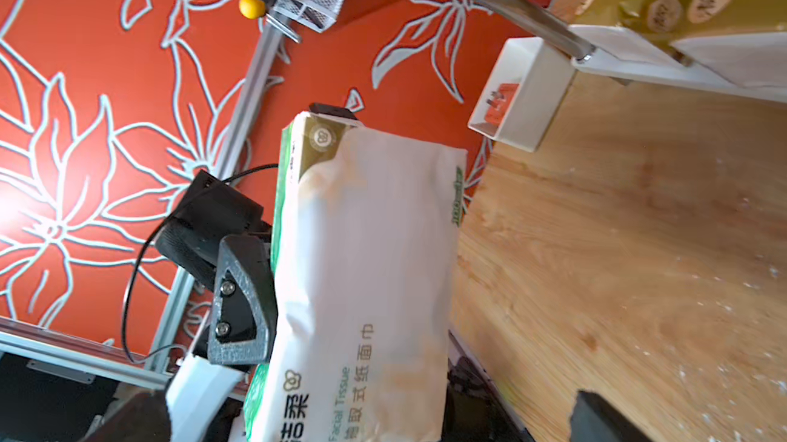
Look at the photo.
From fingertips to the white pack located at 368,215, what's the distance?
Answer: 10.0 cm
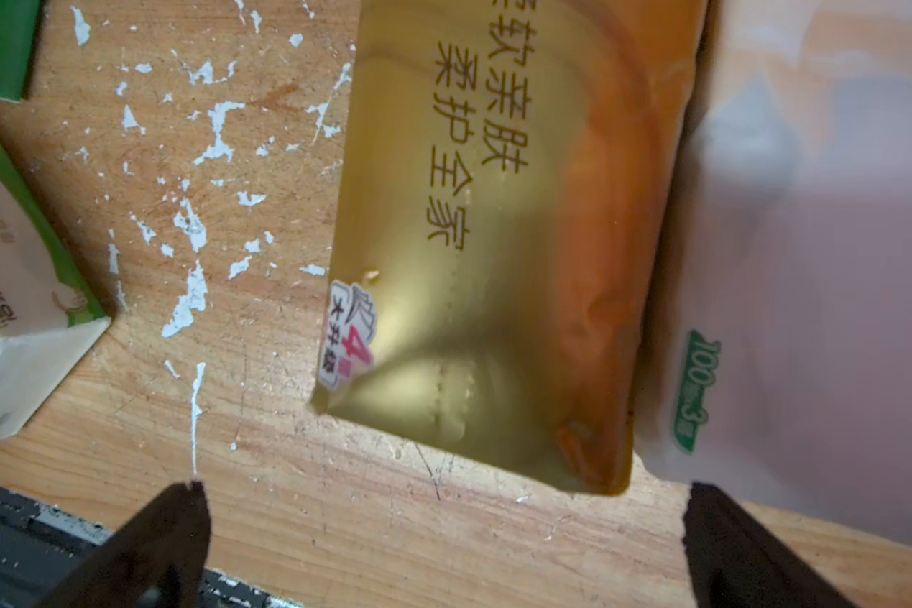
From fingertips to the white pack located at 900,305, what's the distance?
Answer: 10.3 cm
